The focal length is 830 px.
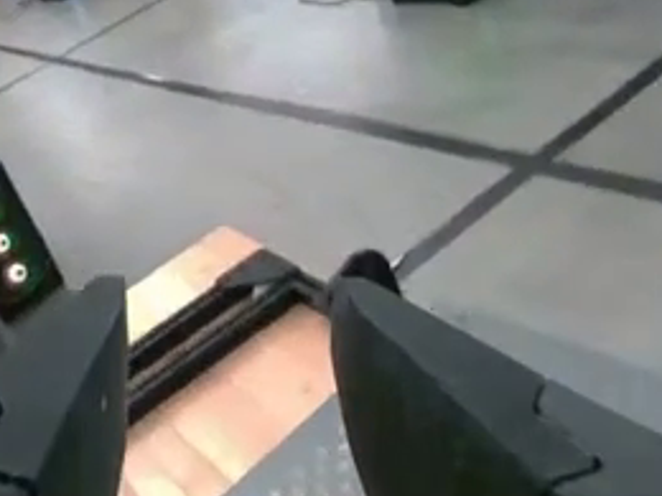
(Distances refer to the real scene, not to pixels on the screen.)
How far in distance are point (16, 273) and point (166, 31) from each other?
242.0 cm

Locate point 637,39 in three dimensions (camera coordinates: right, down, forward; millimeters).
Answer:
(951, -671, 2810)

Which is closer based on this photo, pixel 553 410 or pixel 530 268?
pixel 553 410

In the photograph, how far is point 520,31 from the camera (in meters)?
3.136

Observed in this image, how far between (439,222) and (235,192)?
0.784 meters

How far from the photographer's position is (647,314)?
1857 millimetres

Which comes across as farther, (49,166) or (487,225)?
(49,166)

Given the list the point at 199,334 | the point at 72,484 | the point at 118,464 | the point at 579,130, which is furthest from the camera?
the point at 579,130

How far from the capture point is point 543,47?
2966 mm

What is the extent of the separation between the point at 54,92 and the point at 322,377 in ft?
13.120

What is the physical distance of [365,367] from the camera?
0.098m

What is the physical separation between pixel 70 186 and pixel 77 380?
3.333 meters

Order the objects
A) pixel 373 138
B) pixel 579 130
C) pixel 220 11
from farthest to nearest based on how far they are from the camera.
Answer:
1. pixel 220 11
2. pixel 373 138
3. pixel 579 130

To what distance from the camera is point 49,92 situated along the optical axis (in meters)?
4.305

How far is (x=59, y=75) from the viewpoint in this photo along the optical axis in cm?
450.7

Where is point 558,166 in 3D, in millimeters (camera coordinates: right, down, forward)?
(591, -225, 2364)

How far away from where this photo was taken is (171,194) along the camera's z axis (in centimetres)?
291.0

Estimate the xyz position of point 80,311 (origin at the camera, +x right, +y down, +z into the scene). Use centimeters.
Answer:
(-2.8, 0.7, 8.8)

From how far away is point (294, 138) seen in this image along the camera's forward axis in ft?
9.805

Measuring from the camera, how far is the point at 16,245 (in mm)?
2418

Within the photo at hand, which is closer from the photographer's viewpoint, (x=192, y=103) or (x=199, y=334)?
(x=199, y=334)

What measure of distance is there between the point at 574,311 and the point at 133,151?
199.4cm
